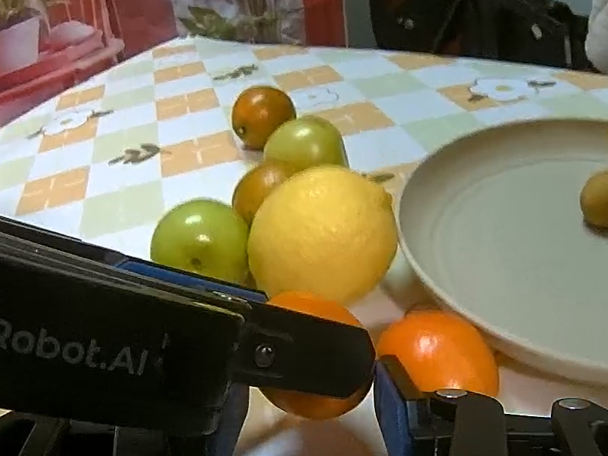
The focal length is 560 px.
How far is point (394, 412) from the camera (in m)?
0.108
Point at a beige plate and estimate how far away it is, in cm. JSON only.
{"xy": [493, 231], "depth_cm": 25.7}
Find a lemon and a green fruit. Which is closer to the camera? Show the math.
Lemon: at (322, 235), depth ≈ 20.1 cm
Green fruit: at (309, 140), depth ≈ 28.5 cm
Compare the depths: 20.1 < 28.5
Closer to the camera: lemon
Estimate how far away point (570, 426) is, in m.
0.079
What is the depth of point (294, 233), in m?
0.205
